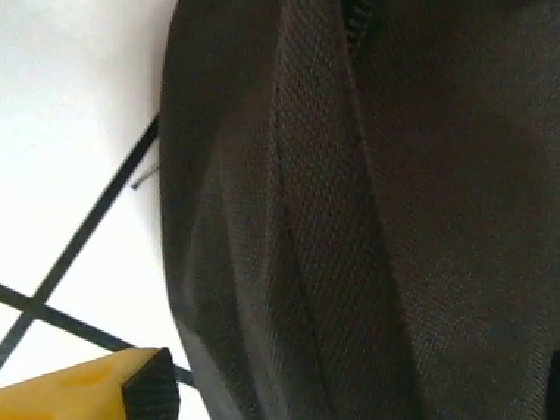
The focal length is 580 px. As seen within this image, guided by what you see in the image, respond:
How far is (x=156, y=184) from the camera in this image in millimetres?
169

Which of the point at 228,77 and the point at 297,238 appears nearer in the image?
the point at 297,238

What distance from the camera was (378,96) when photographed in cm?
14.9

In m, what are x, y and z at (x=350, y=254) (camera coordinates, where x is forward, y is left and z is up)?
(0.077, -0.009, -0.006)

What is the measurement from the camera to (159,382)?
9.3 cm

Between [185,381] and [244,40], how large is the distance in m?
0.100

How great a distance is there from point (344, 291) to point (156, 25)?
0.116 meters

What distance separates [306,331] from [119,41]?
0.113 m

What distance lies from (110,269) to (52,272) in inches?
0.57

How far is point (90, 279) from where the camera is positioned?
0.166 m

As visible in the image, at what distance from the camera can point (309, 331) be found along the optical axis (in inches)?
3.07

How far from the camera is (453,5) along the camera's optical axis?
0.497 feet

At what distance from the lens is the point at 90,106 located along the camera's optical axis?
0.160 m

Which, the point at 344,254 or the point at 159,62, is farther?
the point at 159,62

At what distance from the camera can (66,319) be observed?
6.48 inches

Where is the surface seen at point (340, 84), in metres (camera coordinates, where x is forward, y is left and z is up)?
(0.078, -0.008, 0.017)

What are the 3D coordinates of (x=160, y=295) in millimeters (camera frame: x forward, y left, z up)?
(173, 33, -24)

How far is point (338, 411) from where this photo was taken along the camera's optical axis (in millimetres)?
78

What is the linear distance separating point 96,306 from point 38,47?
70 millimetres

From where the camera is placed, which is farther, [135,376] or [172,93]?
[172,93]

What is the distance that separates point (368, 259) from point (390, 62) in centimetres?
8.8
